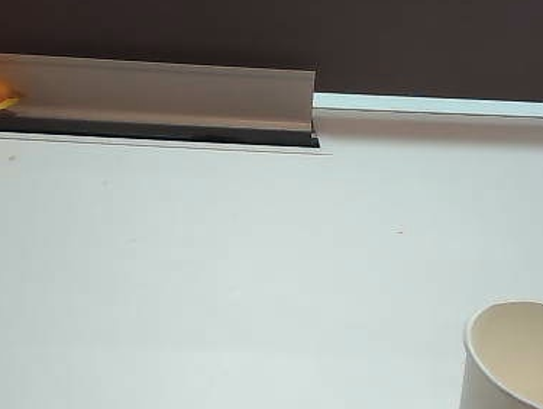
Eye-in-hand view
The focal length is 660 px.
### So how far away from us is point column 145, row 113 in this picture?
about 29.3 in

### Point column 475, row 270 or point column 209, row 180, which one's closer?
point column 475, row 270

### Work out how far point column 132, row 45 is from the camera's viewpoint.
about 29.1 in

